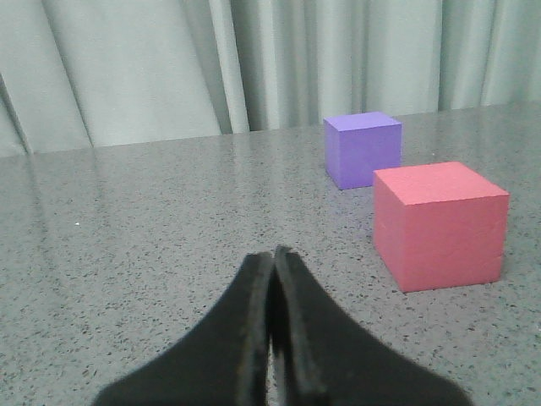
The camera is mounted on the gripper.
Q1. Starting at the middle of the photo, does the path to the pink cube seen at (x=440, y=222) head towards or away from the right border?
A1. towards

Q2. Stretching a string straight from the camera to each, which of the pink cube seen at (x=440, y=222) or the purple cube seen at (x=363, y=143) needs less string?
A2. the pink cube

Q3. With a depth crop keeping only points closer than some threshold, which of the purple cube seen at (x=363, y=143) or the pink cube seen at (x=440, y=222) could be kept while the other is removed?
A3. the pink cube

